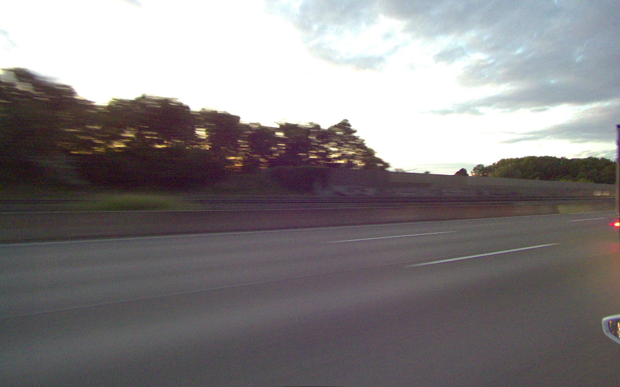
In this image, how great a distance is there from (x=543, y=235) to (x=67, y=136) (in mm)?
38314

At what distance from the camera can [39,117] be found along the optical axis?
31067 millimetres

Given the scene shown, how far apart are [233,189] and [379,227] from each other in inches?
1079

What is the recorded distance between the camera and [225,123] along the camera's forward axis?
43385mm

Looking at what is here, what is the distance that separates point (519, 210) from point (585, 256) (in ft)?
62.9

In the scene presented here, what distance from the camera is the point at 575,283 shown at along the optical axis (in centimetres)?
561

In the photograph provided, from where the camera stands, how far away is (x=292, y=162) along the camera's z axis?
159ft

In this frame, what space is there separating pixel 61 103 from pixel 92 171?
10.3 meters

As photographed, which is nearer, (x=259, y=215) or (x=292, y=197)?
(x=259, y=215)

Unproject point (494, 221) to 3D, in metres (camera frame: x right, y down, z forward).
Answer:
(10.32, 1.41, 18.05)

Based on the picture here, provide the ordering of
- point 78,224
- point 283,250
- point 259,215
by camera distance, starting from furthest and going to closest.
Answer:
point 259,215 → point 78,224 → point 283,250

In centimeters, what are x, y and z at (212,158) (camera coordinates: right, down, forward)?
(-1185, -429, 3768)

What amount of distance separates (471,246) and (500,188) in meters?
66.0

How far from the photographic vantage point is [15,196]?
1053 inches

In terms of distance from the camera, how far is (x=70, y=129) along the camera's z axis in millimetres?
30829

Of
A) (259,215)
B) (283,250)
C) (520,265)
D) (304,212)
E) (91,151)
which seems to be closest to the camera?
(520,265)

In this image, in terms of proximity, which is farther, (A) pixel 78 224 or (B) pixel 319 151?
(B) pixel 319 151

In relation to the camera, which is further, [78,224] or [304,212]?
[304,212]

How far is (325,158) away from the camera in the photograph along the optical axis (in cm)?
5207

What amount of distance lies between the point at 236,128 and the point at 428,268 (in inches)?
1657

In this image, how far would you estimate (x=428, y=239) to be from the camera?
10.8 meters

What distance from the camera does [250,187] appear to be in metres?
39.8

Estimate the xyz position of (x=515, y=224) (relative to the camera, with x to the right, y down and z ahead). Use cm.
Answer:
(1068, 143, 1668)
